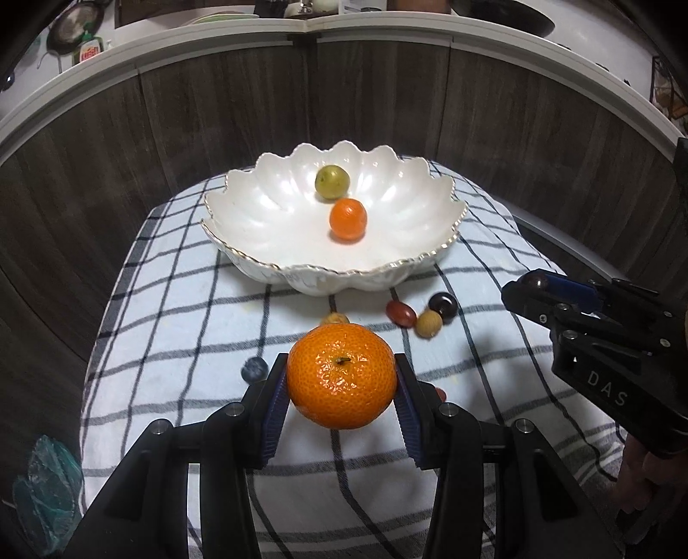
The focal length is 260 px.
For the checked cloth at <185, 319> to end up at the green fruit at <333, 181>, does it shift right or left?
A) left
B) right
B
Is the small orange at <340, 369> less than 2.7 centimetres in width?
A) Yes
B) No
B
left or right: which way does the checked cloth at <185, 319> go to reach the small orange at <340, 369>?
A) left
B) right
B
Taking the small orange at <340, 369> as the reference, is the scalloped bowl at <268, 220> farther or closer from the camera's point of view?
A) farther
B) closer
A
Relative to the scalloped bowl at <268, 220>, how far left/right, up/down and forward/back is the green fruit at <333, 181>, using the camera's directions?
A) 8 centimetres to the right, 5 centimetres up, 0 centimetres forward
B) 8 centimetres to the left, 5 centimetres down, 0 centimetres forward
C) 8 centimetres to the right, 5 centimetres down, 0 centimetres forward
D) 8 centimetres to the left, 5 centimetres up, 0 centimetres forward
A
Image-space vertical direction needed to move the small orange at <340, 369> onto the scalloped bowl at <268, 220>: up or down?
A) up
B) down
A
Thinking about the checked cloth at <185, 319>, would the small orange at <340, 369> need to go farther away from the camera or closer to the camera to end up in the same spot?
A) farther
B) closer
A
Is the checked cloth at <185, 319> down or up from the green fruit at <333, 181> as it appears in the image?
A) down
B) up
A
